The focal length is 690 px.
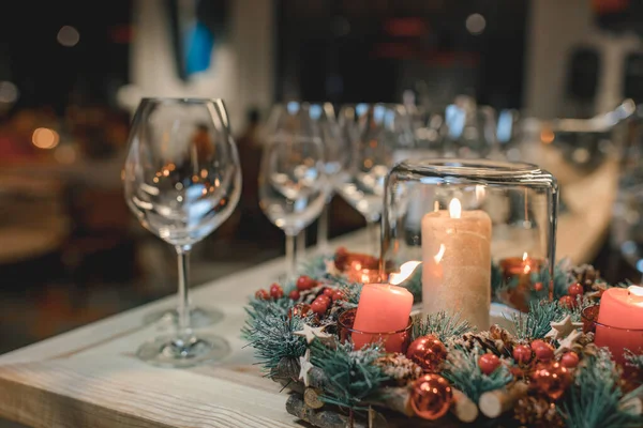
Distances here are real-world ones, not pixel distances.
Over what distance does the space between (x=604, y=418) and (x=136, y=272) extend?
3029 millimetres

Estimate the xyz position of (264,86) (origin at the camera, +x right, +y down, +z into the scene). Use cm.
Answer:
(-50, -113, 611)

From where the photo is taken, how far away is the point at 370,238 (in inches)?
49.3

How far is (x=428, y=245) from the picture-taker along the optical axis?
0.60 metres

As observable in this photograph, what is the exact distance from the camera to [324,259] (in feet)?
2.51

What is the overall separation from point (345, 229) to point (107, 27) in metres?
3.26

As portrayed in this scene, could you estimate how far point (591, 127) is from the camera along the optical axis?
2.05 metres

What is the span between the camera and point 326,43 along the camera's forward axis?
6215 mm

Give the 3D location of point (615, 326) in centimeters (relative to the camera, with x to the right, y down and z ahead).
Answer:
(21, 8, 51)

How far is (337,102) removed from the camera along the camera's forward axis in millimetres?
6270

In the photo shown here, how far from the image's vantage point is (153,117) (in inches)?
26.6

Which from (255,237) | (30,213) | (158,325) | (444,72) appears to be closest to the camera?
(158,325)

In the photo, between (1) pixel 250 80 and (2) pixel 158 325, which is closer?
(2) pixel 158 325

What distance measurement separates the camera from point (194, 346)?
0.68m

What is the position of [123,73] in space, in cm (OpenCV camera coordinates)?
(-178, -127, 625)

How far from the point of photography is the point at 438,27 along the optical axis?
5797 millimetres

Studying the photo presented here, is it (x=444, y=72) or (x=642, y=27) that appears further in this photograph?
(x=444, y=72)

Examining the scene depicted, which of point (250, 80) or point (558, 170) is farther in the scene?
point (250, 80)

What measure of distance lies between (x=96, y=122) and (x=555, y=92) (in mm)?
3231

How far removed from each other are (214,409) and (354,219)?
12.6ft

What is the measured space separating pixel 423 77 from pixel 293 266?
5343 mm

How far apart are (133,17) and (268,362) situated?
604 centimetres

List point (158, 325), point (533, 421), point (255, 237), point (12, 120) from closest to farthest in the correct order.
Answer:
point (533, 421), point (158, 325), point (255, 237), point (12, 120)
